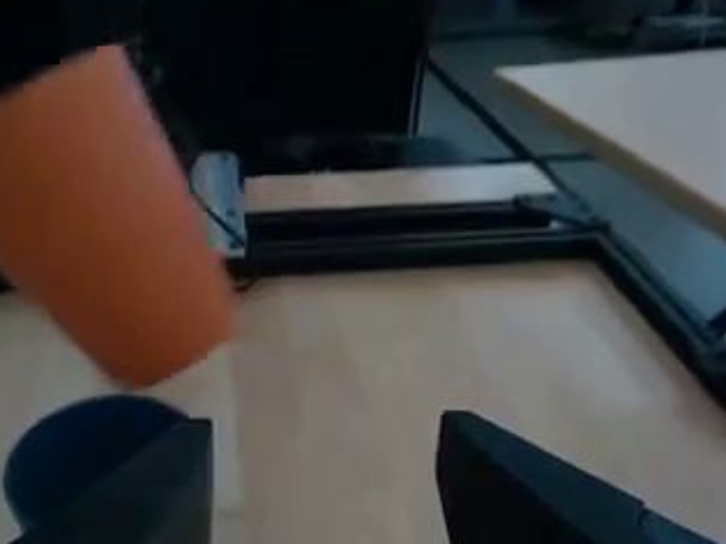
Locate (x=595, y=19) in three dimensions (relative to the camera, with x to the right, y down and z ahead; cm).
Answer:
(123.4, -136.3, 434.9)

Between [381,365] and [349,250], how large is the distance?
13.2 cm

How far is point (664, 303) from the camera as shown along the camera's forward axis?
22.81 inches

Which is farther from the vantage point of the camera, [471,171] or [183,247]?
[471,171]

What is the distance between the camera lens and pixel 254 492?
1.327ft

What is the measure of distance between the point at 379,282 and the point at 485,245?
0.325ft

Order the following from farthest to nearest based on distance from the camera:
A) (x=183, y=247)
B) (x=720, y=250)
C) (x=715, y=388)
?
(x=720, y=250) > (x=715, y=388) > (x=183, y=247)

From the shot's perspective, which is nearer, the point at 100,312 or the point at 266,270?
the point at 100,312

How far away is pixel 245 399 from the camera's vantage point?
0.470 m

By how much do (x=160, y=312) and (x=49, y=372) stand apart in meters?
0.276

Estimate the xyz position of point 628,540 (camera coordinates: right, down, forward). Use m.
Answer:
(0.023, 0.024, 0.069)

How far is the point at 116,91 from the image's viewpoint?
0.228 meters

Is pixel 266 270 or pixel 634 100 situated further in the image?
pixel 634 100

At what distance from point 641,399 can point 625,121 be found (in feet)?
1.688

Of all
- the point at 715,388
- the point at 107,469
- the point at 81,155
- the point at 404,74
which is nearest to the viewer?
the point at 81,155

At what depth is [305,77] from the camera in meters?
1.872

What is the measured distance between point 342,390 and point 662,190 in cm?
47.8

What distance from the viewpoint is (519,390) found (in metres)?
0.501

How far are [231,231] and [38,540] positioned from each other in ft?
1.792

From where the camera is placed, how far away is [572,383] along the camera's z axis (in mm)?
513

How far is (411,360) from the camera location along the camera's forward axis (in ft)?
1.706

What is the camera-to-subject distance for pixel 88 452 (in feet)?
1.003

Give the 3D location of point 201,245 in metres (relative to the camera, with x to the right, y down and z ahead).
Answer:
(-0.057, -0.009, 0.258)
